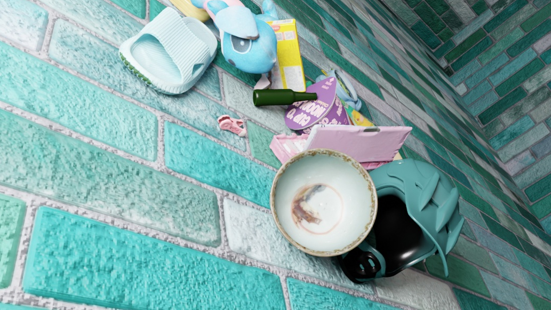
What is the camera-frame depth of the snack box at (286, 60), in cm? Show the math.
Opposite edges: (284, 19), (288, 88)
True span across the line of sight ≈ 13.8 cm
Apparent span = √((288 - 284)² + (88 - 19)²) = 69 px
Focal length ≈ 490 px
Depth = focal length · true span / apparent span = 490 · 13.8 / 69 = 98.0 cm
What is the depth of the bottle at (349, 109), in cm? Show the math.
Opposite edges: (318, 77), (373, 126)
True span across the line of sight ≈ 16.4 cm
Apparent span = √((373 - 318)² + (126 - 77)²) = 74 px
Depth = focal length · true span / apparent span = 490 · 16.4 / 74 = 108.6 cm
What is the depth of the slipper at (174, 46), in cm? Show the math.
Opposite edges: (141, 80), (200, 21)
True span across the line of sight ≈ 13.4 cm
Apparent span = √((200 - 141)² + (80 - 21)²) = 83 px
Depth = focal length · true span / apparent span = 490 · 13.4 / 83 = 79.1 cm
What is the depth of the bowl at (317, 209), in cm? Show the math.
Opposite edges: (323, 149), (323, 257)
True span across the line of sight ≈ 16.6 cm
Apparent span = 257 - 149 = 108 px
Depth = focal length · true span / apparent span = 490 · 16.6 / 108 = 75.3 cm
